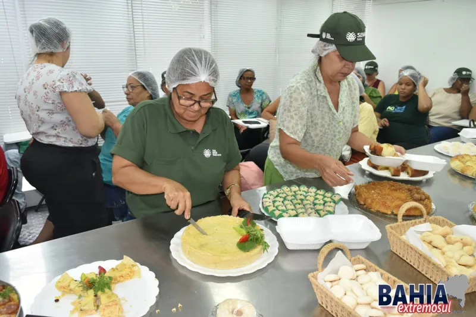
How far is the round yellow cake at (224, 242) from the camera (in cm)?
139.4
